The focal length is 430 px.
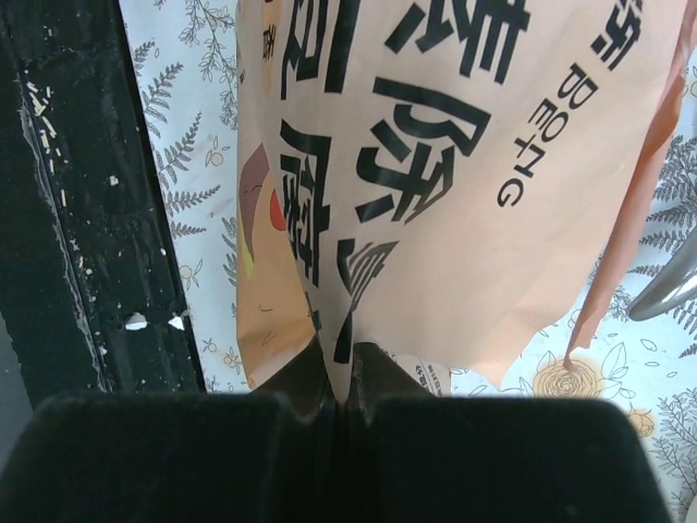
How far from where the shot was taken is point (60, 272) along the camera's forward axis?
0.894 ft

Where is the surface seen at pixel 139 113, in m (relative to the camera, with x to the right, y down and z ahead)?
(-0.126, -0.092, 0.255)

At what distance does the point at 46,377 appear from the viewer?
0.941 ft

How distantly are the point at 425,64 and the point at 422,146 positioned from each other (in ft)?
0.042

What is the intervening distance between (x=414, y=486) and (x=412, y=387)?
0.054 metres

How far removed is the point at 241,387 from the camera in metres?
0.283

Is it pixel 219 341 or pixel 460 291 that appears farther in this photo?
pixel 219 341

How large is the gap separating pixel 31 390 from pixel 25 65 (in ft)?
0.685

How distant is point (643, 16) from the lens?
0.086 metres

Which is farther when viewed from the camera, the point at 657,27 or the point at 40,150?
the point at 40,150

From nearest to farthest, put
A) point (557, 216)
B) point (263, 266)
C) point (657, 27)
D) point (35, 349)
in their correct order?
point (657, 27)
point (557, 216)
point (263, 266)
point (35, 349)

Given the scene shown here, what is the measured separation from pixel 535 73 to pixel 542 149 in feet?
0.067

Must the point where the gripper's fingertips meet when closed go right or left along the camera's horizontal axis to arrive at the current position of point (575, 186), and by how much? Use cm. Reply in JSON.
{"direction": "right", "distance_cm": 5.9}

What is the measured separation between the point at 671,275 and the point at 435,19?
21.6 centimetres

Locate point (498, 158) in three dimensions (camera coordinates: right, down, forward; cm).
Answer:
(3.2, -2.3, 9.0)

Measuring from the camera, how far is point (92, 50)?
0.815ft

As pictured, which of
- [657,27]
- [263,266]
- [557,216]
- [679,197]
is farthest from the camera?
[679,197]

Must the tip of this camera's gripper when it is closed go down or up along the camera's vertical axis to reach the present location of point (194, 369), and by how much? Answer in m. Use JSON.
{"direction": "down", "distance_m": 0.050}

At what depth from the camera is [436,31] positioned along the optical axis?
6.8cm

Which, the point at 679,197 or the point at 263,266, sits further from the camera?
the point at 679,197

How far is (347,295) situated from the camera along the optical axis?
0.264ft

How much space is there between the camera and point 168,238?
0.269 metres

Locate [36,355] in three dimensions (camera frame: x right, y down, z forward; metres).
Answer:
(-0.210, 0.060, 0.284)

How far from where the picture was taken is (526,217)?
106mm

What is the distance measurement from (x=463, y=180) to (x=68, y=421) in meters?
0.078

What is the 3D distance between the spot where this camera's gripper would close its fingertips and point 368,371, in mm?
59

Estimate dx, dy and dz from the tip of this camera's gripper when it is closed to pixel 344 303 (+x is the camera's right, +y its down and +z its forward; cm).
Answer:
(0.1, -1.2, -6.8)
